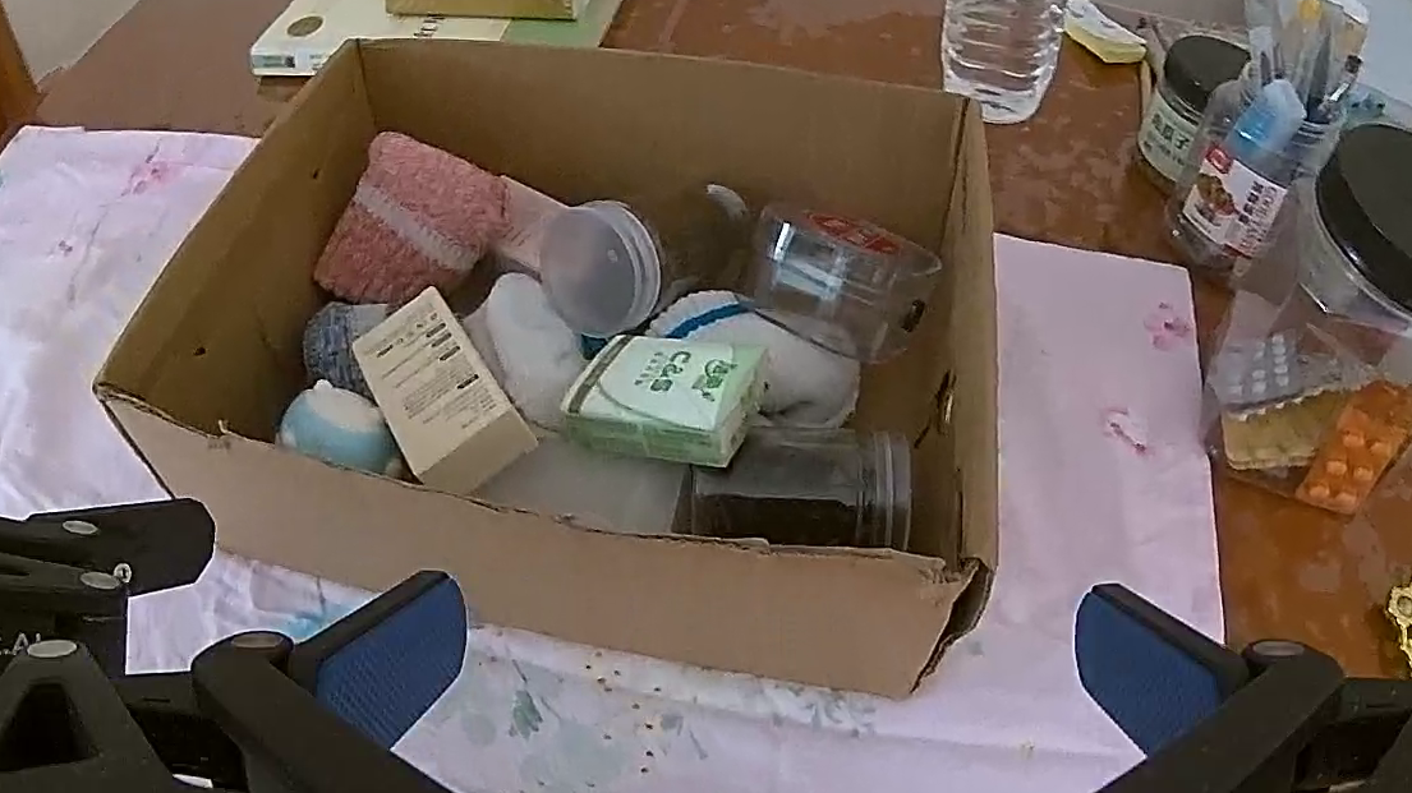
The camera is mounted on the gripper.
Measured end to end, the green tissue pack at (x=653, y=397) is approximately 0.068 m.
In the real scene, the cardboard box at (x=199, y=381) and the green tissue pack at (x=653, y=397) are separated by 0.180 m, point to point.
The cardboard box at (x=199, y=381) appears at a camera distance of 0.318 m.
